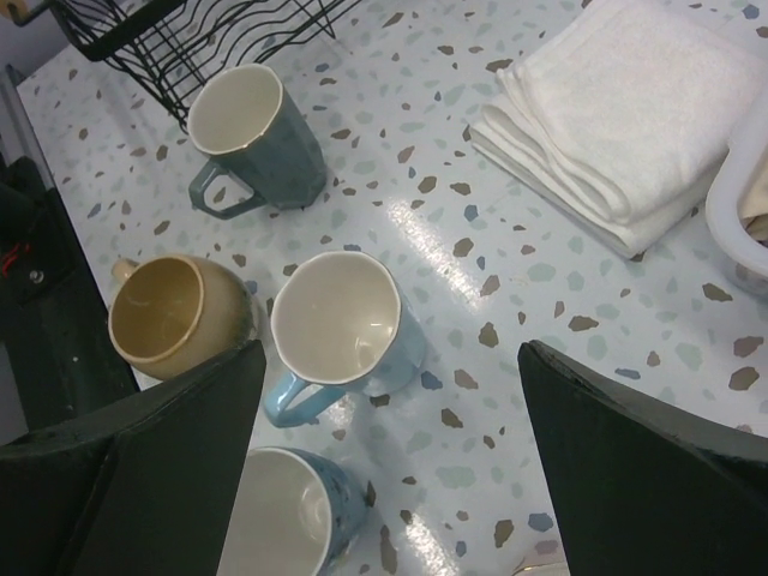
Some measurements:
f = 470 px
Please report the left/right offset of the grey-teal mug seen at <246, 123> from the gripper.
Left: 12.2 cm.

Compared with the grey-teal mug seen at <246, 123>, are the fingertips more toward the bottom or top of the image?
Bottom.

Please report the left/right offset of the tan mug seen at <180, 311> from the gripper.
Left: 18.1 cm.

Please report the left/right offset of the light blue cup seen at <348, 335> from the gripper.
Left: 3.3 cm.

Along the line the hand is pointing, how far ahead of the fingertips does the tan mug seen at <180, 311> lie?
16.5 cm.

